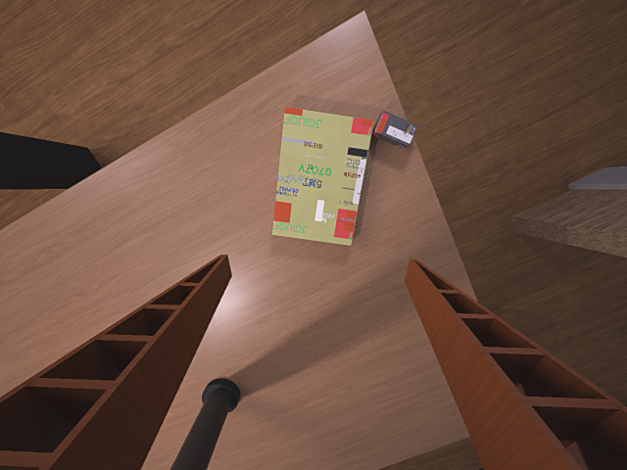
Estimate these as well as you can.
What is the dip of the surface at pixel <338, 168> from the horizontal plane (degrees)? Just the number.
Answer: 0
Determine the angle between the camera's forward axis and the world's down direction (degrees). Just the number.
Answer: 12
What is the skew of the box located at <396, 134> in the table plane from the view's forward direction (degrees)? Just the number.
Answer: 70
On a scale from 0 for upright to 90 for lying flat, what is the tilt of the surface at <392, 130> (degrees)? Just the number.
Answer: 90
